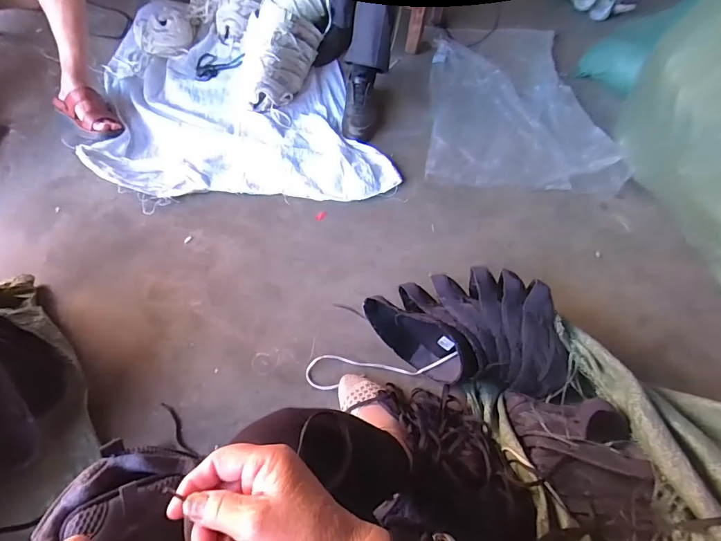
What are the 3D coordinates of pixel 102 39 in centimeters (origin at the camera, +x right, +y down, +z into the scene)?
(-94.3, -84.4, 146.2)

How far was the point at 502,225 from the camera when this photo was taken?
1057 mm

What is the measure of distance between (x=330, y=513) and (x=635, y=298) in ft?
3.27

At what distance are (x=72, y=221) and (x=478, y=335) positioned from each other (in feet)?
3.27

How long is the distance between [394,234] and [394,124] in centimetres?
45.4

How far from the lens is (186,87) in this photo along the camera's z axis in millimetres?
1280

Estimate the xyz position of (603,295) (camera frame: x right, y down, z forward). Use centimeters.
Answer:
(60.9, 6.3, 100.6)

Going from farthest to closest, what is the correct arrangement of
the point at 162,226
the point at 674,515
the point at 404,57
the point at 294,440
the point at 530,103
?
the point at 404,57, the point at 530,103, the point at 162,226, the point at 674,515, the point at 294,440

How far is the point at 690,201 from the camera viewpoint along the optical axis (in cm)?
95.3

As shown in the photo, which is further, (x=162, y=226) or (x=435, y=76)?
(x=435, y=76)

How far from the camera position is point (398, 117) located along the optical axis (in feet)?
4.27

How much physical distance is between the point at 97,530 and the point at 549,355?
0.69 m

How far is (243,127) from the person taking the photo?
46.63 inches

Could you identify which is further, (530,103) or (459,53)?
(459,53)

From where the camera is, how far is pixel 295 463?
277 millimetres

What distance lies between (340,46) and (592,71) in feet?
2.85

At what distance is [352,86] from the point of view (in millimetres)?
1186

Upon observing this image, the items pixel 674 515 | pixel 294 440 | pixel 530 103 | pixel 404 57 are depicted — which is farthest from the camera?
pixel 404 57

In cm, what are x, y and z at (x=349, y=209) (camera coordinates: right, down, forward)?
(-2.8, -15.8, 104.5)

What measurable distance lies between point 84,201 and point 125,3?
1.02 metres

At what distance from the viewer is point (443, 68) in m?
1.45

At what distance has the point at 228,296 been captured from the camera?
2.902 ft
